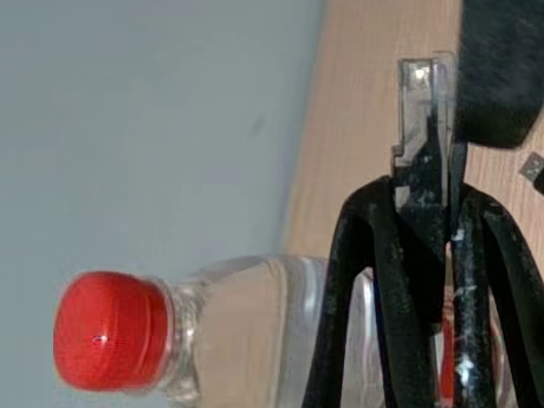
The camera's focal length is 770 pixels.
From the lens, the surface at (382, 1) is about 492mm away.
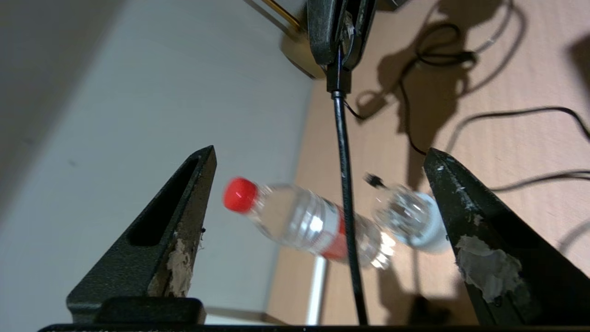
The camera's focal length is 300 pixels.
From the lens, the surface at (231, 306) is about 481mm away.
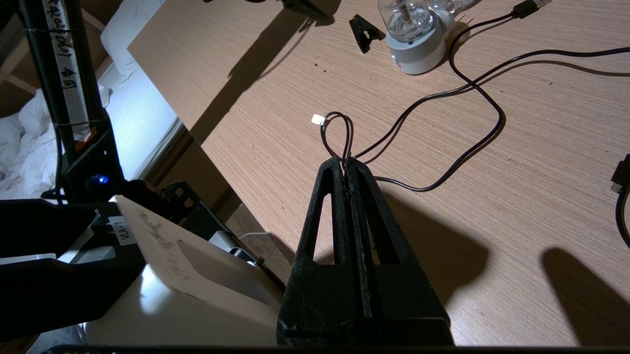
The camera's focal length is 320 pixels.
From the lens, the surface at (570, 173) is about 249mm away.
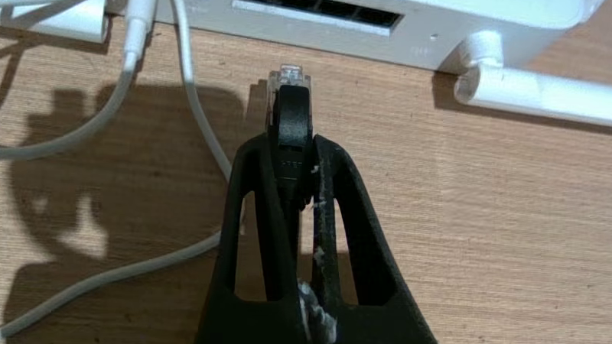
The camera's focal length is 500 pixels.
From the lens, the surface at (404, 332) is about 80mm away.
